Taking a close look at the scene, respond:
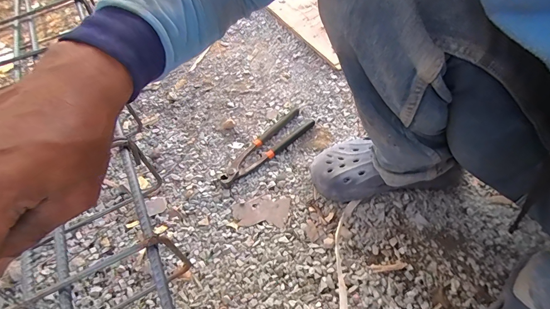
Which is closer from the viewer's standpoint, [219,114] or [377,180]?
[377,180]

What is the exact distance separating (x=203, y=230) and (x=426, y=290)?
13.71 inches

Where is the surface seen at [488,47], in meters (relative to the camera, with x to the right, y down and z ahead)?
(0.158, -0.080, 0.239)

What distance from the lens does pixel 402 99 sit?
11.89 inches

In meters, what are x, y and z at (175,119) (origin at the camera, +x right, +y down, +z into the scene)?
(-0.212, -0.074, 0.674)

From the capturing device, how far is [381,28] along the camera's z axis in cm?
24.5

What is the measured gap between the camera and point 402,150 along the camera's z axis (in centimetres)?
41.1

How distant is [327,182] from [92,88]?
0.38 m

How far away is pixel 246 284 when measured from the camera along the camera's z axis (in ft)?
1.58

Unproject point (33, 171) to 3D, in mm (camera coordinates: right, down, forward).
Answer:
(-121, 9, 156)

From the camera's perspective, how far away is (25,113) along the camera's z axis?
6.59 inches

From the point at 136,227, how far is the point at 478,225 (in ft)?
1.84

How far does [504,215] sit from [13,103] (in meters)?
0.64

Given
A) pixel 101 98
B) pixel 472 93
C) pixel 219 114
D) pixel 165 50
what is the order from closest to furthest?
pixel 101 98, pixel 165 50, pixel 472 93, pixel 219 114

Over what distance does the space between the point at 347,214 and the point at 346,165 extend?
82mm

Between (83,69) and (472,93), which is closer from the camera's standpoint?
(83,69)

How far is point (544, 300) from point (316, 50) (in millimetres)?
603

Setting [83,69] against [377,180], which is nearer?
[83,69]

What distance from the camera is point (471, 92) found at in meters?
0.28

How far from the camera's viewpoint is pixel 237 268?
1.622ft

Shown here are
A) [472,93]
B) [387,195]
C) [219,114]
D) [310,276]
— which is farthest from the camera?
[219,114]

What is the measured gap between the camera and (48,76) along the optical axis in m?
0.19

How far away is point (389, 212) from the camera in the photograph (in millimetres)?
528
